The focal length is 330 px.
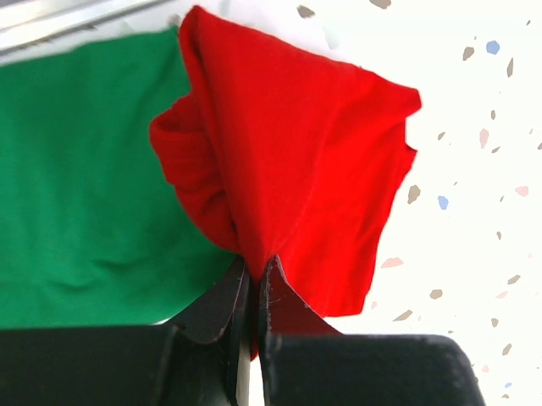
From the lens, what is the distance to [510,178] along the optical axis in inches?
13.54

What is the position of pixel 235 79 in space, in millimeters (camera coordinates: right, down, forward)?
(-20, -61, 159)

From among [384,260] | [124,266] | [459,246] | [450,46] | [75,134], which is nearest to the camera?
[75,134]

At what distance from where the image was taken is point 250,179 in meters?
0.145

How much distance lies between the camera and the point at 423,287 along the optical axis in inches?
14.11

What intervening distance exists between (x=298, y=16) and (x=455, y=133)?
181 mm

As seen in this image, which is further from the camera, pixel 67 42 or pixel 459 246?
pixel 459 246

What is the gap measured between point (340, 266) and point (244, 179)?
0.492 ft

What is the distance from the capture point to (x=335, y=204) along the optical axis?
24.5cm

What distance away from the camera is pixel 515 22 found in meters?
0.289

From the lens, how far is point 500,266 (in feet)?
1.252

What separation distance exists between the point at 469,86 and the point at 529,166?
0.407 ft

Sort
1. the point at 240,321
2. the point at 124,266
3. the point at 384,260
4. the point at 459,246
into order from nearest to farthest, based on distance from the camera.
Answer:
the point at 240,321
the point at 124,266
the point at 384,260
the point at 459,246

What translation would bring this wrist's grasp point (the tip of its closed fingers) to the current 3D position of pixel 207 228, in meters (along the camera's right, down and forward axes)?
(-0.030, -0.012, 0.033)

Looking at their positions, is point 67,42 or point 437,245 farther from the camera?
point 437,245

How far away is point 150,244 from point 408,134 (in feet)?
0.773

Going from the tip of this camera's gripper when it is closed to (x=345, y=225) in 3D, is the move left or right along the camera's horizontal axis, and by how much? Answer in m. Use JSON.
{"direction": "right", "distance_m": 0.062}

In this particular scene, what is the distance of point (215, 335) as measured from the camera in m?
0.065

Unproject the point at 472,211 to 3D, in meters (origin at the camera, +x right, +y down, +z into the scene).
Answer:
(0.205, 0.006, 0.344)

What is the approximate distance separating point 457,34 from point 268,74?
0.664 feet

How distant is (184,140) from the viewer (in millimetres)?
178

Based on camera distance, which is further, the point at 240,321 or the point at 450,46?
the point at 450,46

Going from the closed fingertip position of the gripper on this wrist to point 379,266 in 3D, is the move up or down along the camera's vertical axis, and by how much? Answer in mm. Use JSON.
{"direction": "down", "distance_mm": 37}

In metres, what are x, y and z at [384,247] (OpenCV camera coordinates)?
(0.108, 0.041, 0.327)

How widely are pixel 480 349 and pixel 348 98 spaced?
1.270 feet

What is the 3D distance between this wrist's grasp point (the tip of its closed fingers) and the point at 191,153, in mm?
73

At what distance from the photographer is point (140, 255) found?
235mm
